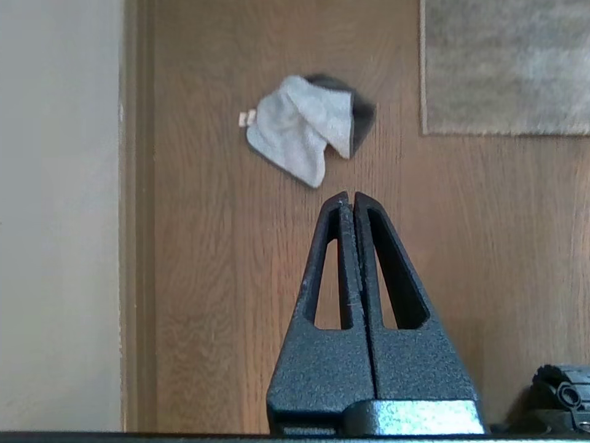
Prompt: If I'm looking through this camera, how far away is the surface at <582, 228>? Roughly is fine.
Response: Roughly 0.57 metres from the viewpoint.

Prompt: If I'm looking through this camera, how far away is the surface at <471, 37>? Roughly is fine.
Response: Roughly 0.57 metres from the viewpoint.

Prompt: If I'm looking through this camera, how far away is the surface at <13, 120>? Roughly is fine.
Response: Roughly 0.35 metres from the viewpoint.

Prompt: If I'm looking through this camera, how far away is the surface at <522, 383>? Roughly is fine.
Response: Roughly 0.58 metres from the viewpoint.

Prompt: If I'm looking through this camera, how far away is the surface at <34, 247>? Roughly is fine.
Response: Roughly 0.38 metres from the viewpoint.

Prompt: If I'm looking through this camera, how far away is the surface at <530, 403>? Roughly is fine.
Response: Roughly 0.56 metres from the viewpoint.

